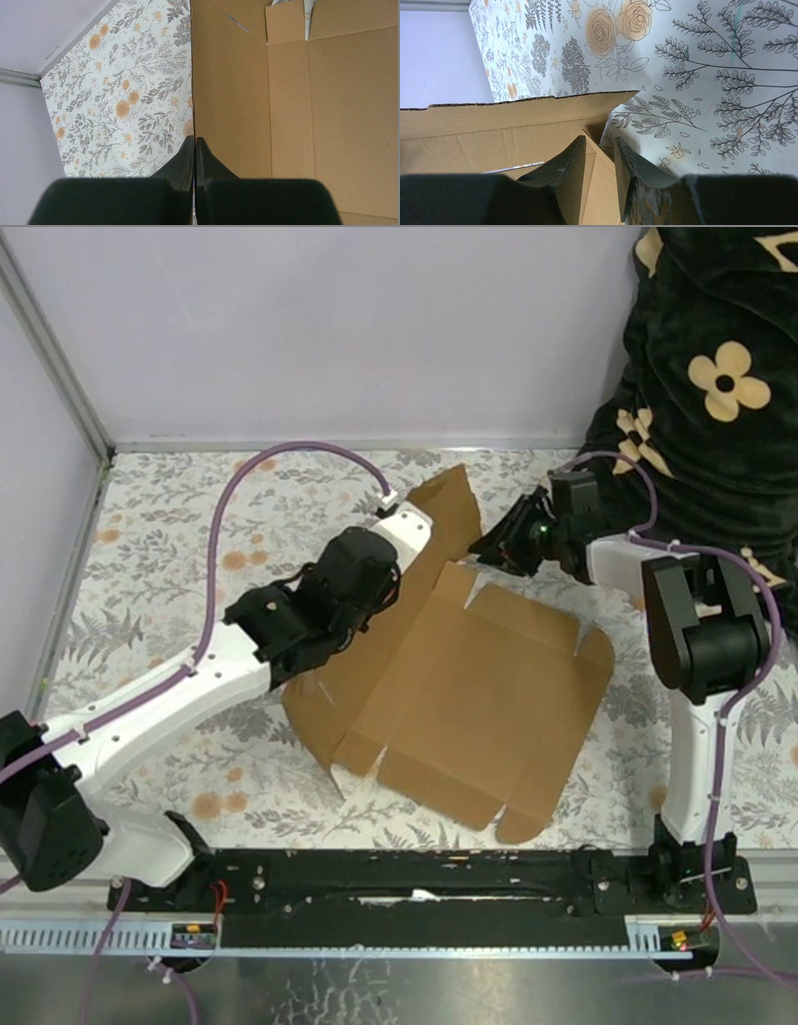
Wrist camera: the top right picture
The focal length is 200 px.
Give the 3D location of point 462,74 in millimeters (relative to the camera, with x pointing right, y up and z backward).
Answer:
(-447, 132, -647)

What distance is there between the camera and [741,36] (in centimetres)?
9.8

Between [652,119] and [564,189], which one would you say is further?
[652,119]

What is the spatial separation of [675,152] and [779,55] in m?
0.084

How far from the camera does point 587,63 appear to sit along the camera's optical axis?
203mm

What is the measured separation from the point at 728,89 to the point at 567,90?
0.592 feet

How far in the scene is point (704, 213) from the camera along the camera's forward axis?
0.030 m

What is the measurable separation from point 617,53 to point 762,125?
110 mm

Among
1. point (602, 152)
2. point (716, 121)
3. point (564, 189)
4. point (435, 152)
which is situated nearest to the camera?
point (564, 189)

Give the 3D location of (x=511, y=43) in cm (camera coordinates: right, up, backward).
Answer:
(-16.4, 13.1, -37.0)

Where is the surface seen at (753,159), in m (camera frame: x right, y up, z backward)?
(0.082, -0.025, -0.109)

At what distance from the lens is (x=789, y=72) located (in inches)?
3.47

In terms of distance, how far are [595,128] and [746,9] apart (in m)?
0.146

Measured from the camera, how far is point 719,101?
11.4cm

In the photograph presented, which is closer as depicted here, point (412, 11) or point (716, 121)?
point (716, 121)

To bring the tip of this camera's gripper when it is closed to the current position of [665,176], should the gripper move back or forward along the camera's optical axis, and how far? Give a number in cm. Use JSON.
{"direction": "back", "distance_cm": 7.5}

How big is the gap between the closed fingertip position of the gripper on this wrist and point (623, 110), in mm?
43

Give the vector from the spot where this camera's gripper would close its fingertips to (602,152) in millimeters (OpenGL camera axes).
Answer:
(2, -20, -56)

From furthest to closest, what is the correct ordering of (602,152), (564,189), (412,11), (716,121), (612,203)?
(412,11) > (612,203) > (602,152) > (716,121) > (564,189)

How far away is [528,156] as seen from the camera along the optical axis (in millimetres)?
196

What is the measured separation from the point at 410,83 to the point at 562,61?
0.604 metres

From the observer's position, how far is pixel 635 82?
0.159 m

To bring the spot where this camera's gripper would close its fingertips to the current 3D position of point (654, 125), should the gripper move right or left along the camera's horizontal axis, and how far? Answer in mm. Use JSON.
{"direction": "right", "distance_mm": 42}

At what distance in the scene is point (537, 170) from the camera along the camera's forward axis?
3.31 inches

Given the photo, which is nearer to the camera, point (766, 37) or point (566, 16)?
point (766, 37)

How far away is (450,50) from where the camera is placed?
0.621 meters

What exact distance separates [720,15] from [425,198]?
0.130m
